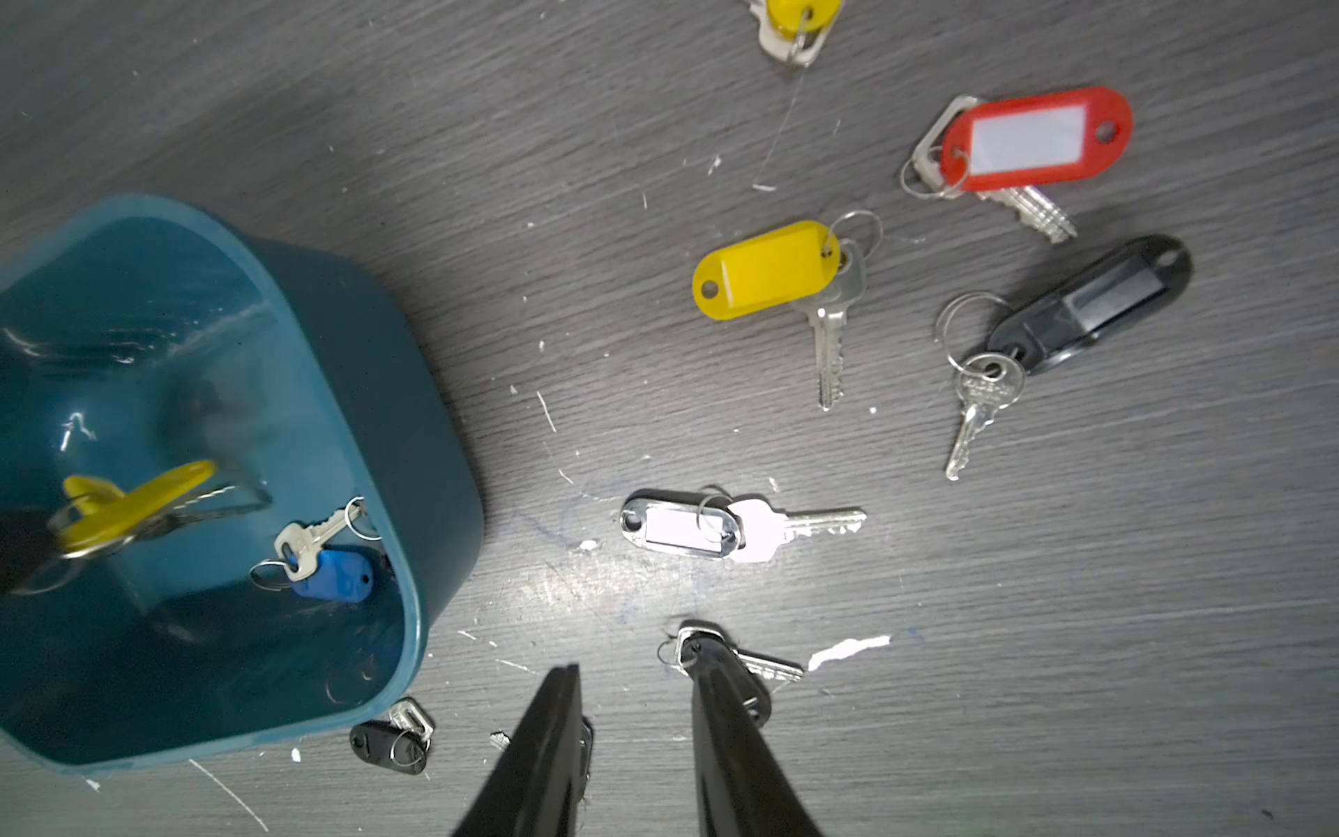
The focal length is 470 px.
The estimate for the length of the yellow-tagged key at <774, 268> is 50 millimeters.
The camera sees the red-tagged key at <1057, 137> at a depth of 136 millimeters.
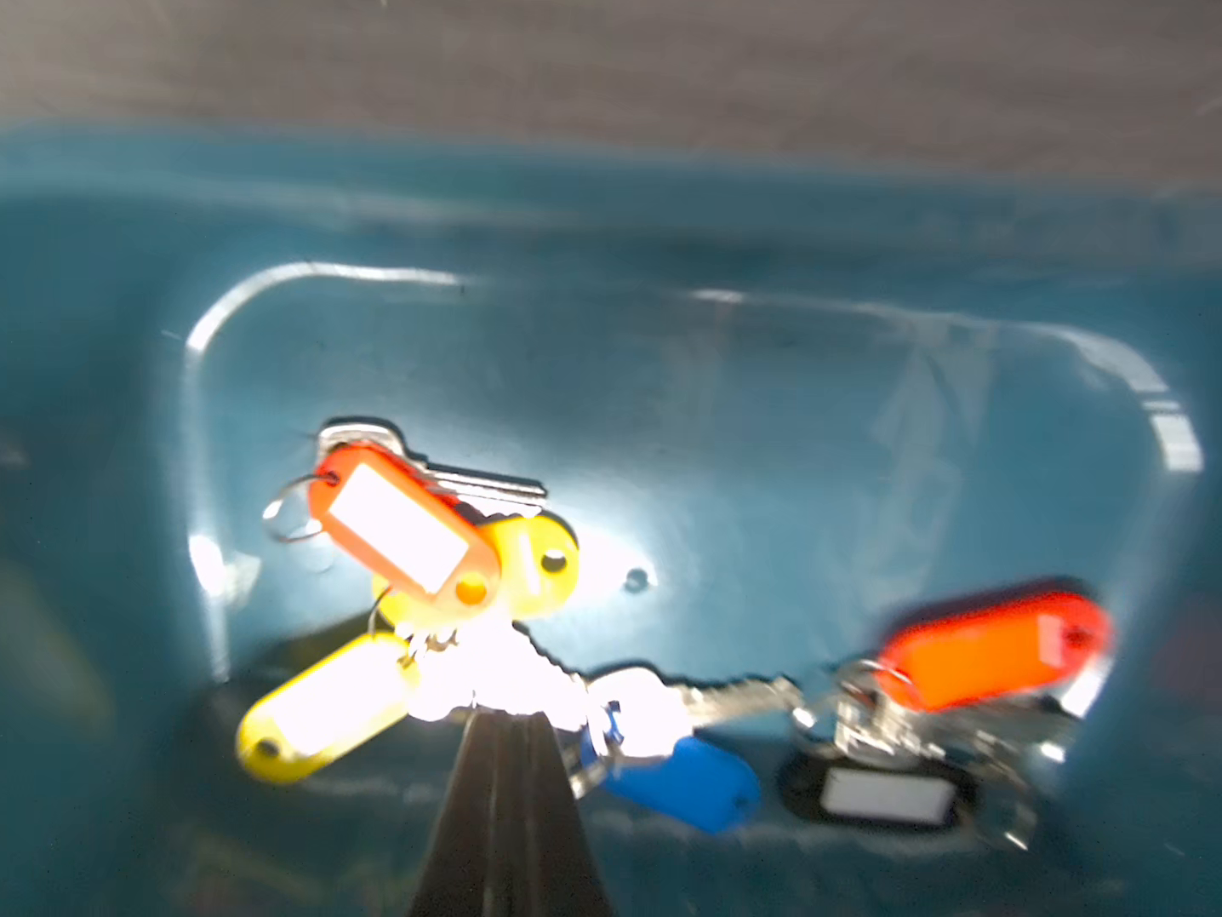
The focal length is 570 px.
The camera sees the yellow-tagged key at <344, 701> at a depth of 143 millimeters.
